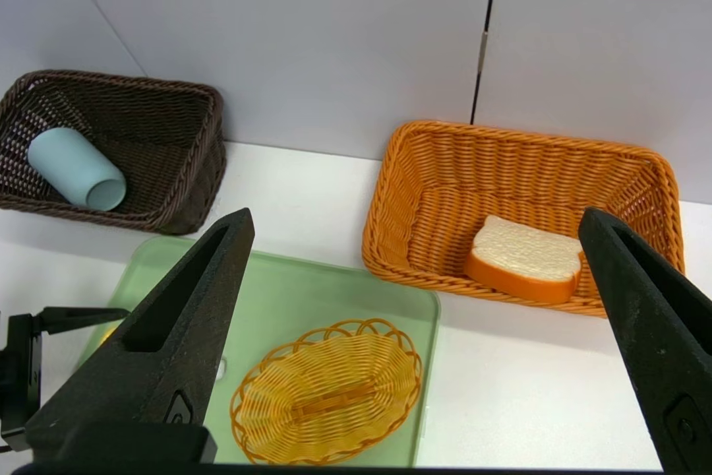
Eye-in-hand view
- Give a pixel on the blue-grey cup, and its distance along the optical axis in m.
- (77, 169), 0.51 m
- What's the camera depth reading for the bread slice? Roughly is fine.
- 0.38 m.
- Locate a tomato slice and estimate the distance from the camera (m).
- Can't see any tomato slice.
